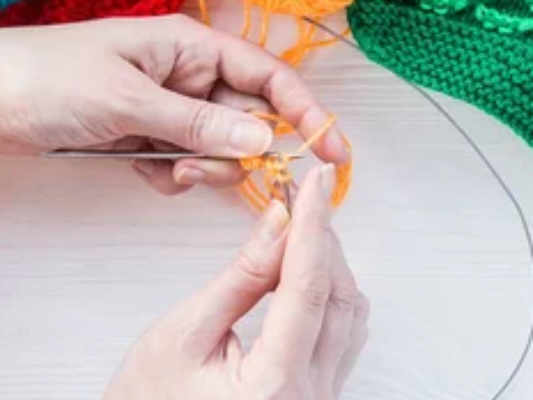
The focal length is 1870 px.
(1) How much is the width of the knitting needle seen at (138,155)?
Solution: 0.4 centimeters
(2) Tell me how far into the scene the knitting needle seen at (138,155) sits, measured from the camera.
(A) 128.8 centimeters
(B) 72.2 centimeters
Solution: (B) 72.2 centimeters
